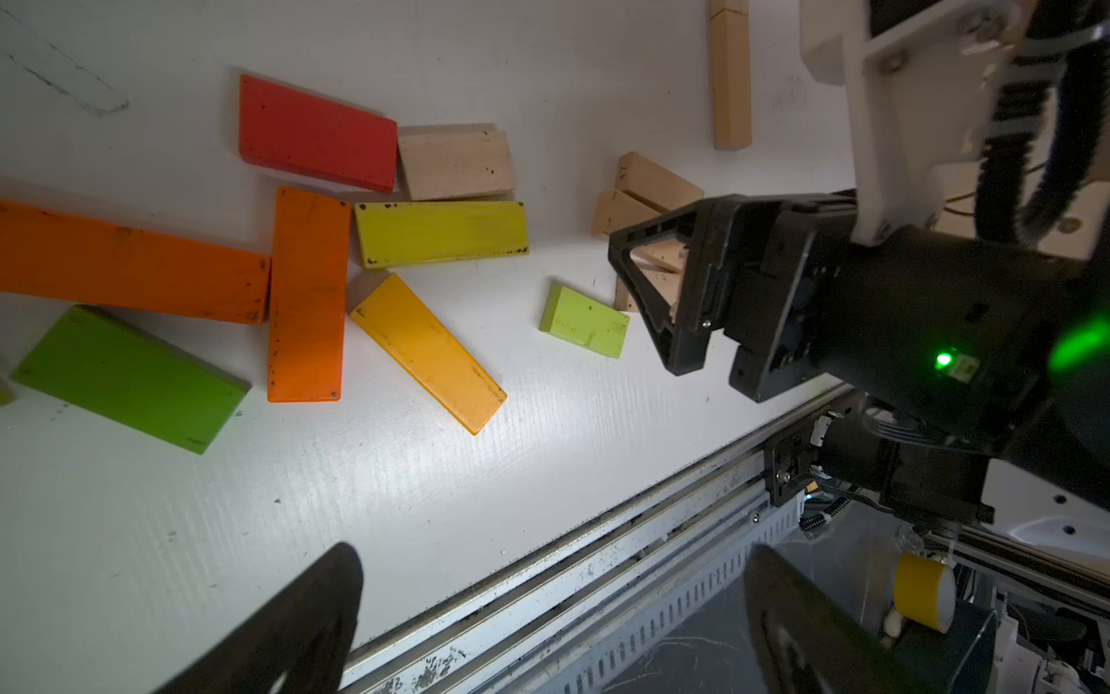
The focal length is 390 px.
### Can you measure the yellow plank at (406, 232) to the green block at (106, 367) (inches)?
4.8

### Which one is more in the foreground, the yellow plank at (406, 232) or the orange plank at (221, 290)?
orange plank

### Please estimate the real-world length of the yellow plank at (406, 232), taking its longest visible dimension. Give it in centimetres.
8.7

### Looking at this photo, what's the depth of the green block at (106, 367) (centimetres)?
14.4

